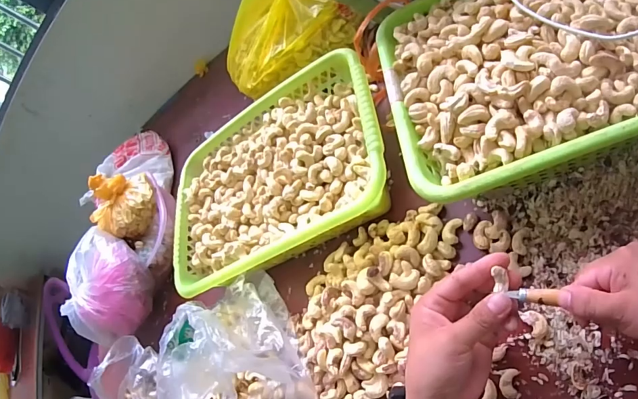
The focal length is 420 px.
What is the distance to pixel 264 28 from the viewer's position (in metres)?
0.590

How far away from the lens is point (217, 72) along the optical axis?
908 mm

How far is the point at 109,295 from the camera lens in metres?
0.588

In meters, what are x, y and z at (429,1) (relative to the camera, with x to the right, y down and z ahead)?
(0.113, -0.233, 0.430)

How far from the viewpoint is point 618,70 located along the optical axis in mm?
255

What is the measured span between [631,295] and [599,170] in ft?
0.510

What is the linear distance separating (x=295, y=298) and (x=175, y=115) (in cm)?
64.3

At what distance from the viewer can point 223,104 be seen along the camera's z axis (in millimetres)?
830

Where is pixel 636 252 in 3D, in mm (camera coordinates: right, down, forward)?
(202, 27, 210)

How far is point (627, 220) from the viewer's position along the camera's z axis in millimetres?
283

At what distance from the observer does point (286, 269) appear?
52.6 centimetres

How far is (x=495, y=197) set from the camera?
0.377 metres

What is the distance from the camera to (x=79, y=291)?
627 mm

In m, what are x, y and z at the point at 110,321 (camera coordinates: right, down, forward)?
(-0.350, 0.178, 0.602)
